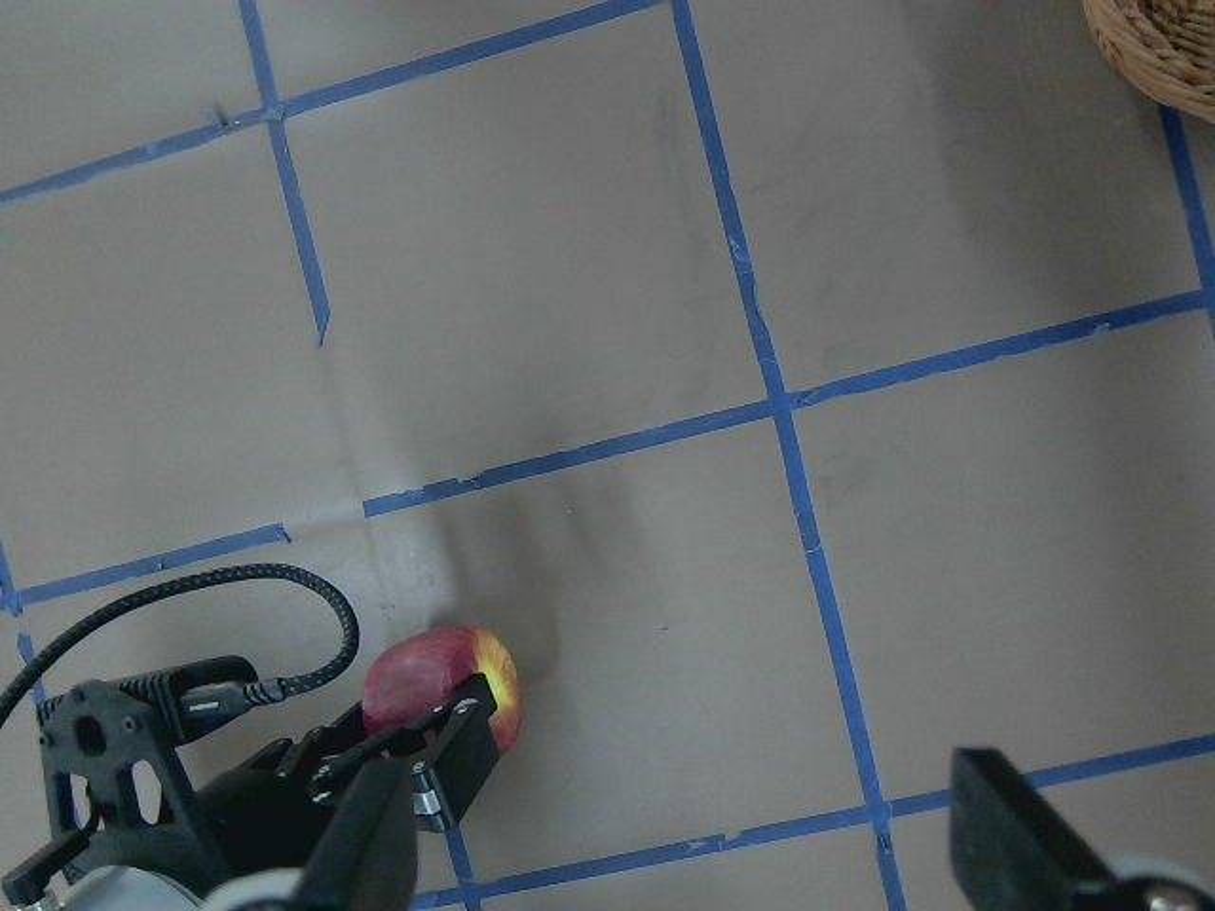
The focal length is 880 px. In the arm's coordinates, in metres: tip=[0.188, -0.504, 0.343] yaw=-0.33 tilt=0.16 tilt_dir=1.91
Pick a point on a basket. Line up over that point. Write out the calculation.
Basket: pixel (1158, 42)
Where the gripper would land: (695, 564)
Offset right in the image ≈ 0.216 m
Offset up in the image ≈ 0.245 m
Image right, in the arm's axes = (cos(yaw), sin(yaw)) = (cos(-0.33), sin(-0.33)) = (0.946, -0.324)
Image up, in the arm's axes = (-sin(yaw), cos(yaw)) = (0.324, 0.946)
Move = offset right · image right + offset up · image up = 0.216 · (0.946, -0.324) + 0.245 · (0.324, 0.946) = (0.284, 0.162) m
Target = tip + move = (0.188, -0.504) + (0.284, 0.162) = (0.472, -0.342) m
Length of the move = √(0.284² + 0.162²) = 0.327 m
Already lined up (within 0.02 m)? 0.327 ≥ 0.02, so no
